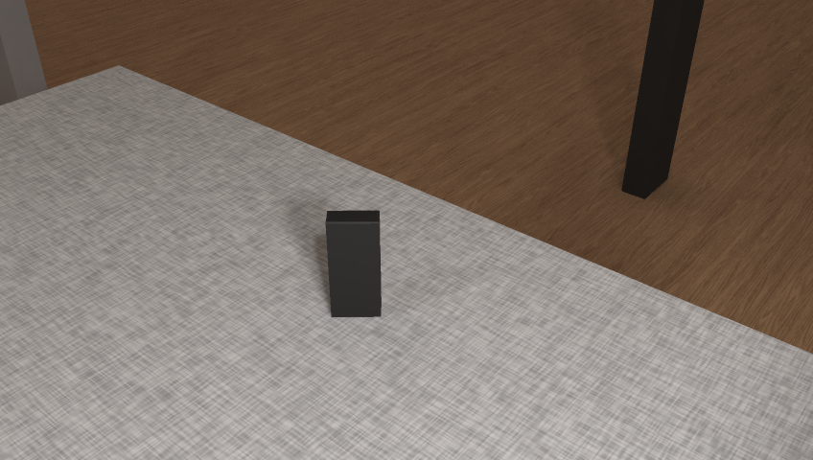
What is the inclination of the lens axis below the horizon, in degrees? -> Roughly 33°.
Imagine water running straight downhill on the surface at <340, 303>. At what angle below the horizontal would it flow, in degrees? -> Roughly 90°.
